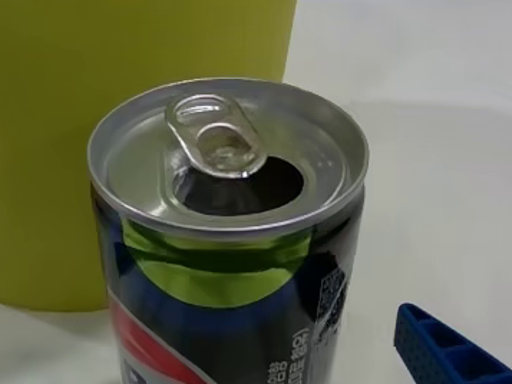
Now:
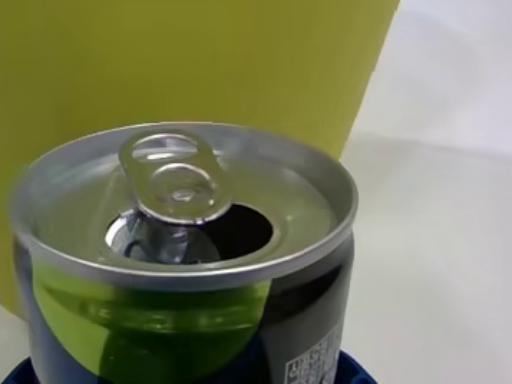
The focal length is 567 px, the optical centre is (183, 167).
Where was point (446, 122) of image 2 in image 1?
[379, 83]
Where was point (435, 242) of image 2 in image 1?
[379, 185]
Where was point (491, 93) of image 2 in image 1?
[417, 54]
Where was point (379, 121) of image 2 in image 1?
[317, 89]
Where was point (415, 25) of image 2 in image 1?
[342, 4]
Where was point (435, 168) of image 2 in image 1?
[372, 122]
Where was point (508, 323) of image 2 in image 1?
[452, 243]
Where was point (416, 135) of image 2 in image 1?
[353, 97]
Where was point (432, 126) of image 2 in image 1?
[366, 88]
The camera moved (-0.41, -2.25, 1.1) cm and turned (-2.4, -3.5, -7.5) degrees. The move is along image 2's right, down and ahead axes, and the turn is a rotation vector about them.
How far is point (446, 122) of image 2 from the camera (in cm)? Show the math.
In image 1: (379, 83)
Lens distortion: small
Corrected for the turn = (379, 83) rotated by (2.4, 3.5, 7.5) degrees = (431, 86)
Parallax in y = 86 - 122 = -36 px
Pixels from centre = 86 - 167 = -81 px
Depth = (focal length * move down - pixels from centre * move ahead) / parallax = (567 * (-2.25) - (-81) * 1.1) / (-36) = (-1275.75 - (-89.1)) / (-36) = -1186.65 / (-36) = 33.0 cm
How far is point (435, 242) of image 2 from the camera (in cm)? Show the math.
In image 1: (379, 185)
Lens distortion: small
Corrected for the turn = (379, 185) rotated by (2.4, 3.5, 7.5) degrees = (416, 190)
Parallax in y = 190 - 242 = -52 px
Pixels from centre = 190 - 167 = 23 px
Depth = (focal length * move down - pixels from centre * move ahead) / parallax = (567 * (-2.25) - 23 * 1.1) / (-52) = (-1275.75 - 25.3) / (-52) = -1301.05 / (-52) = 25.0 cm
